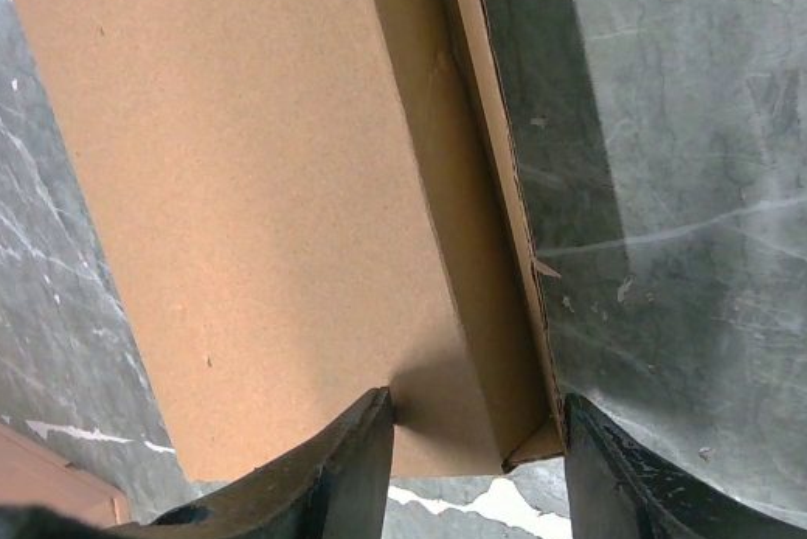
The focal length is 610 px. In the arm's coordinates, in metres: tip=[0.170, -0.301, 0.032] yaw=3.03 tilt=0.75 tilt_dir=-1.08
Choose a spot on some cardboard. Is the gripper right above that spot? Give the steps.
Cardboard: at (264, 115)
Spot straight below the gripper: (490, 405)
Error right in the picture ~ -0.055 m
Error up in the picture ~ 0.069 m
Picture right, in the arm's axes = (cos(yaw), sin(yaw)) = (cos(3.03), sin(3.03)) = (-0.994, 0.111)
Picture up, in the arm's axes = (-sin(yaw), cos(yaw)) = (-0.111, -0.994)
Move = error right * picture right + error up * picture up = -0.055 * (-0.994, 0.111) + 0.069 * (-0.111, -0.994) = (0.047, -0.075) m
Goal = tip + move = (0.170, -0.301) + (0.047, -0.075) = (0.217, -0.376) m
Length of the move = sqrt(0.047**2 + (-0.075)**2) = 0.089 m
Lined up (within 0.02 m)? 0.089 >= 0.02, so no
